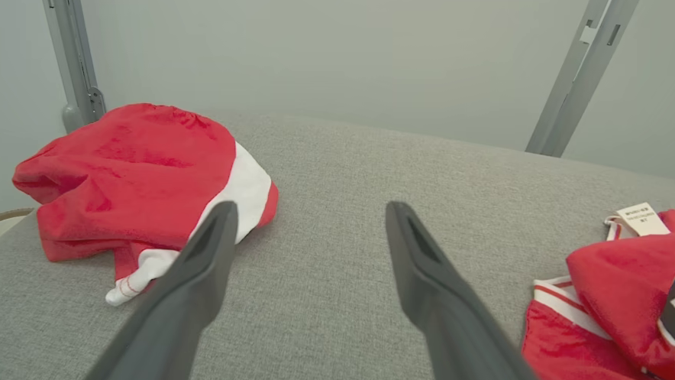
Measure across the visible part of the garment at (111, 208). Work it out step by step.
Actual size ≈ 17.9 cm
Opposite edges: (42, 245), (237, 143)
Size in the image = sqrt((237 - 42)^2 + (245 - 143)^2) = 220 px
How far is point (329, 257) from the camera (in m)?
0.27
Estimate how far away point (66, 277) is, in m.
0.24
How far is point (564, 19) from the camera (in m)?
0.61
